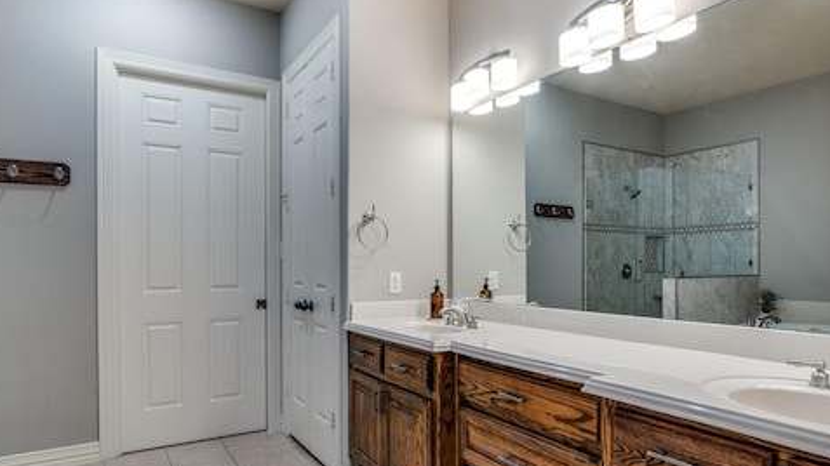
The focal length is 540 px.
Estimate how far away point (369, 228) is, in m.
2.678
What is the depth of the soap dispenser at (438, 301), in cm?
278.7
